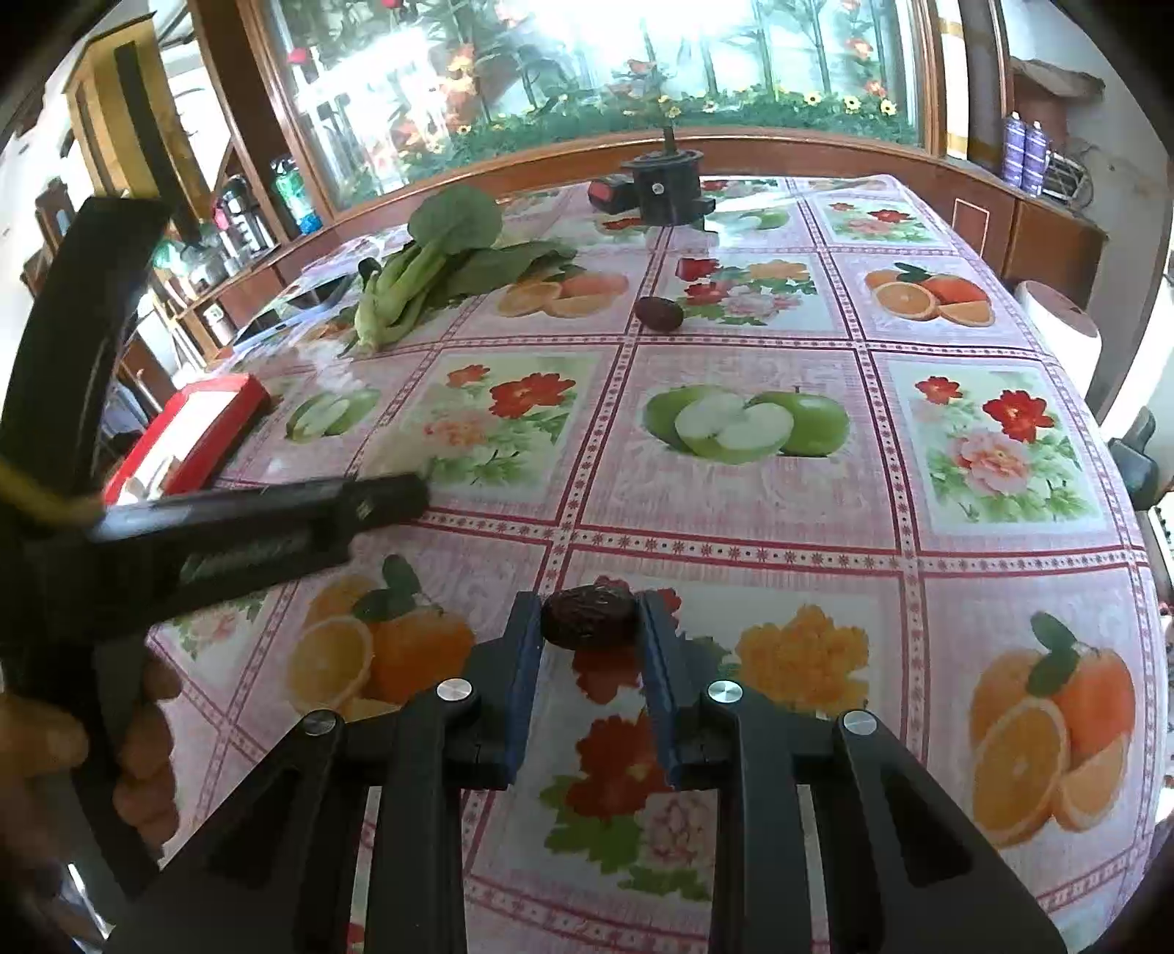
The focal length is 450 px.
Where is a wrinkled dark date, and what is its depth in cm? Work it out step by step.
Location: (585, 617)
Edges: (587, 586), (591, 648)
Span in the image = √((591 − 587)² + (648 − 586)²) = 62 px
Physical span ≈ 1.7 cm
Depth = focal length × physical span / span in the image = 450 × 1.7 / 62 = 12.3 cm
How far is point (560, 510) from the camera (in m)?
0.166
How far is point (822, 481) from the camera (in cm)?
14.6
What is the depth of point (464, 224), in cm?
32.2
